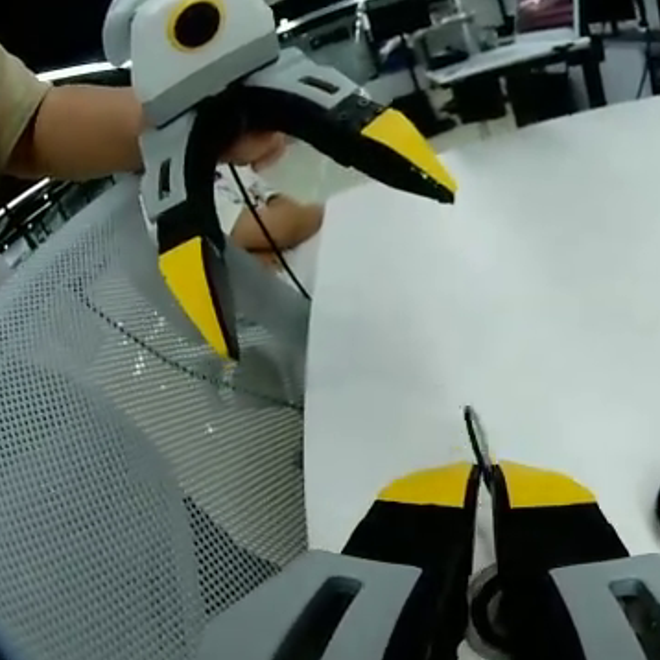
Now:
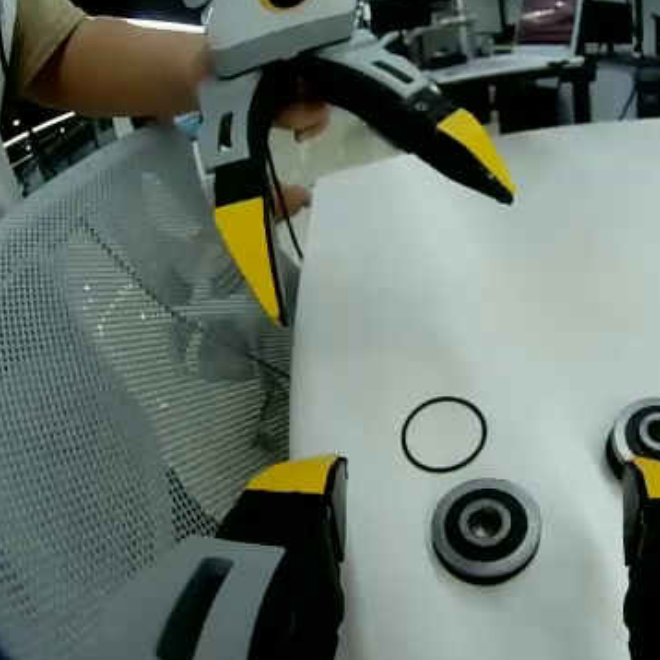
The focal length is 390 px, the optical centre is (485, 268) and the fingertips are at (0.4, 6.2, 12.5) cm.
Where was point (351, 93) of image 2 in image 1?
[285, 115]
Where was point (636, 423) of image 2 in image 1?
out of view
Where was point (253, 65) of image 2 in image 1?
[184, 108]
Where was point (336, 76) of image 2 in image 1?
[269, 101]
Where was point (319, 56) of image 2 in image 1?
[248, 84]
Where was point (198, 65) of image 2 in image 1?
[141, 117]
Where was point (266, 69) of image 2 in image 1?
[199, 108]
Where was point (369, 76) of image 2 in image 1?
[297, 94]
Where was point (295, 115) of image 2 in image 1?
[244, 147]
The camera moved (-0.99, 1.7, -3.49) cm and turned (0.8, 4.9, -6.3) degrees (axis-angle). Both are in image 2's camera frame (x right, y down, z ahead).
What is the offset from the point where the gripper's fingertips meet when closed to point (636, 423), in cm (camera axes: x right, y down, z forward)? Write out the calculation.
Same point in image 1: out of view, so can't triangulate
Depth ≈ 15.1 cm
Right of the camera ≈ 6.6 cm
Down from the camera ≈ 6.7 cm
Offset = (right, down, depth) - fingertips = (6.6, 6.7, 15.1) - (0.4, 6.2, 12.5) = (6.2, 0.5, 2.6) cm
Would the fingertips close on that exact spot? no
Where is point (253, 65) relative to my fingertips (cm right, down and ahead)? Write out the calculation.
Same point in image 1: (184, 108)
Lens distortion: too large to triangulate
Depth ≈ 14.5 cm
Right of the camera ≈ -11.2 cm
Down from the camera ≈ -9.8 cm
Offset = (right, down, depth) - fingertips = (-11.2, -9.8, 14.5) - (0.4, 6.2, 12.5) = (-11.6, -16.0, 2.0) cm
Would the fingertips close on that exact spot? no
